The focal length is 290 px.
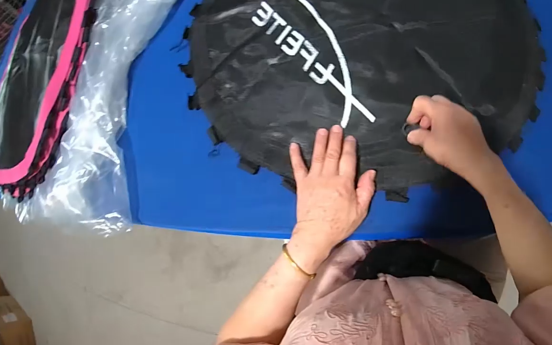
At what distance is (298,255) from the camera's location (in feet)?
1.291

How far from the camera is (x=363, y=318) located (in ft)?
0.817

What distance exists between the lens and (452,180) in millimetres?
384

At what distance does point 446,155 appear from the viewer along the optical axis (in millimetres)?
324

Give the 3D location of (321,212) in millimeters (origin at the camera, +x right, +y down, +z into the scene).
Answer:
(61, 54, 391)

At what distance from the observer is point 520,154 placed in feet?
1.203

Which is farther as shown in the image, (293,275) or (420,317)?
(293,275)

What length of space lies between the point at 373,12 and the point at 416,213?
1.273 feet

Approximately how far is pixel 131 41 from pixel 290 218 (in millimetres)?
523

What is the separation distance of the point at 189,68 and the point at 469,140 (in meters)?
0.488

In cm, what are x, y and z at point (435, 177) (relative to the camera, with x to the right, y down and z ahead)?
(23.5, 1.0, 39.1)

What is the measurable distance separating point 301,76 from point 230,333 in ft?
1.398

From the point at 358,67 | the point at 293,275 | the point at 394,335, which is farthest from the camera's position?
the point at 358,67

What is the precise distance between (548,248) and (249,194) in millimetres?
443

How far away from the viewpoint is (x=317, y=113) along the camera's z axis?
0.460 m

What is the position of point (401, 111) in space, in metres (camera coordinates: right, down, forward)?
(0.194, -0.097, 0.424)

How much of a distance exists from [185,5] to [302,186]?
483mm

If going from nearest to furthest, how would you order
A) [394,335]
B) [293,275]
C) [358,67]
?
[394,335] → [293,275] → [358,67]

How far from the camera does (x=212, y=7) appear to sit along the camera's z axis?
541 mm

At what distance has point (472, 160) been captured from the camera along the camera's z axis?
293 mm

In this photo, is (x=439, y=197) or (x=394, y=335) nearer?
(x=394, y=335)

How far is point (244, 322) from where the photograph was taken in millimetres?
390

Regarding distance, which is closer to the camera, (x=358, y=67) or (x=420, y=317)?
(x=420, y=317)
